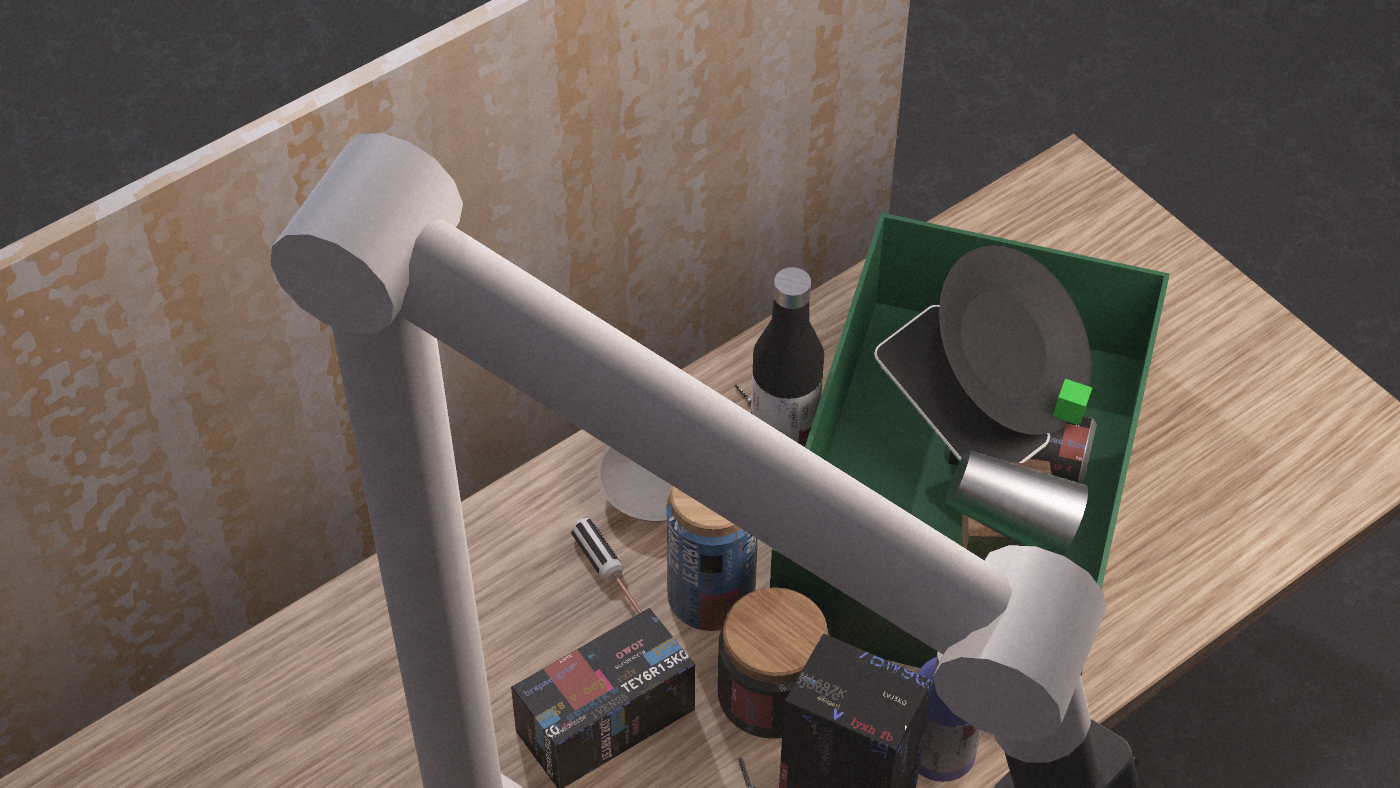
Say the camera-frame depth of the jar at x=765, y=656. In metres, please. 1.87 metres
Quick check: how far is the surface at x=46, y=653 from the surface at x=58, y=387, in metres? 0.35 metres
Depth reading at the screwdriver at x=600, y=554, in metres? 2.02 metres
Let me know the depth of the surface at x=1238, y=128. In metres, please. 3.36 metres
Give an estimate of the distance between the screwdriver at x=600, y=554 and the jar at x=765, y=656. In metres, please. 0.22 metres
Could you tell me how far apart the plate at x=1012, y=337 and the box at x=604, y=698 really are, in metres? 0.48 metres
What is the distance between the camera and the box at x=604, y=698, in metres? 1.88 metres
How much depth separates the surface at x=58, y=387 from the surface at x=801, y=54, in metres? 0.39 metres
